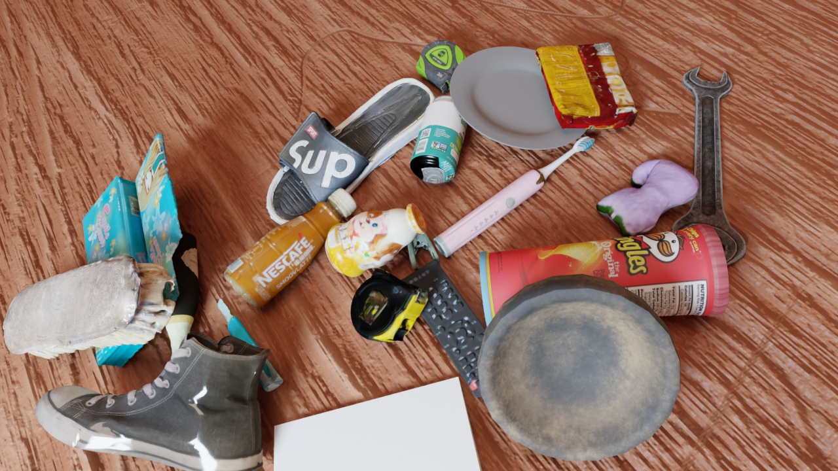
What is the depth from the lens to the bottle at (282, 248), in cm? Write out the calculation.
Edges: (237, 293), (350, 195)
Actual size across the view ≈ 17.1 cm
Apparent size = sqrt((350 - 237)^2 + (293 - 195)^2) = 150 px
Focal length ≈ 600 px
Depth = focal length * actual size / apparent size = 600 * 17.1 / 150 = 68.4 cm
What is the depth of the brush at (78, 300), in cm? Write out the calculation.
Edges: (3, 330), (174, 302)
Actual size across the view ≈ 18.5 cm
Apparent size = sqrt((174 - 3)^2 + (330 - 302)^2) = 173 px
Depth = focal length * actual size / apparent size = 600 * 18.5 / 173 = 64.2 cm
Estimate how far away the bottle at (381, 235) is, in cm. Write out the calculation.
Edges: (329, 260), (421, 214)
Actual size across the view ≈ 11.3 cm
Apparent size = sqrt((421 - 329)^2 + (260 - 214)^2) = 103 px
Depth = focal length * actual size / apparent size = 600 * 11.3 / 103 = 65.8 cm
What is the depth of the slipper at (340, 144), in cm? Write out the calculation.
Edges: (269, 217), (426, 85)
Actual size across the view ≈ 25.7 cm
Apparent size = sqrt((426 - 269)^2 + (217 - 85)^2) = 205 px
Depth = focal length * actual size / apparent size = 600 * 25.7 / 205 = 75.2 cm
